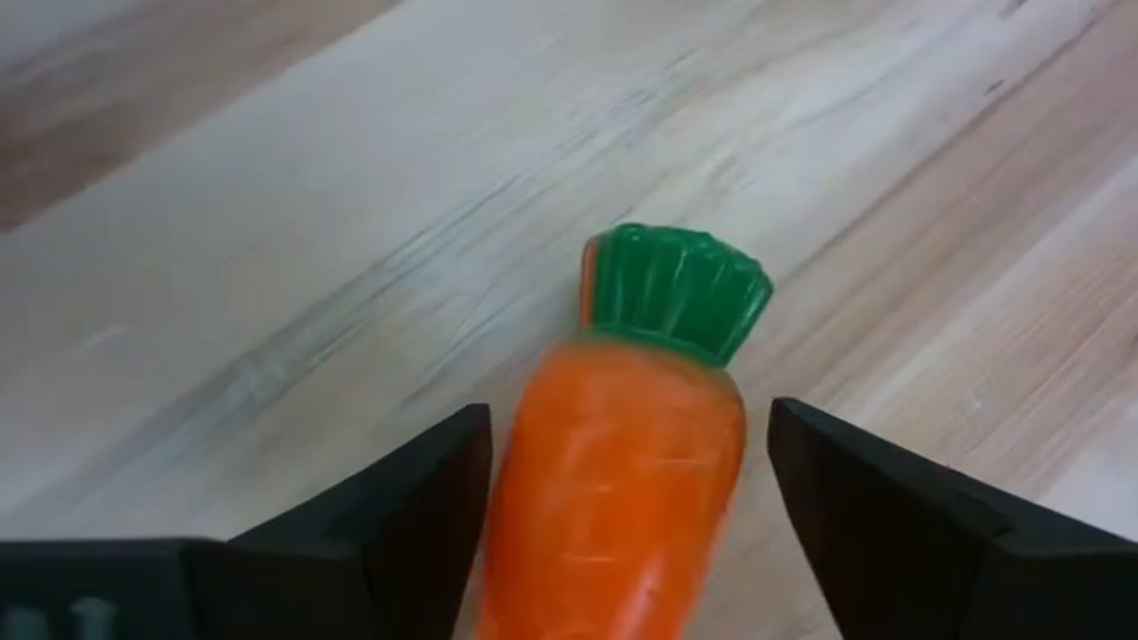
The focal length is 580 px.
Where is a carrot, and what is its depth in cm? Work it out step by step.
Location: (617, 477)
Opposite edges: (518, 415), (735, 477)
Span in pixels = √((735 − 518)² + (477 − 415)²) = 226 px
Physical span ≈ 3.6 cm
Distance = focal length × physical span ÷ span in pixels = 580 × 3.6 ÷ 226 = 9.2 cm
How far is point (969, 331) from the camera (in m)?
0.134
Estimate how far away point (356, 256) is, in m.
0.116
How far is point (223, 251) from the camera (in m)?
0.113
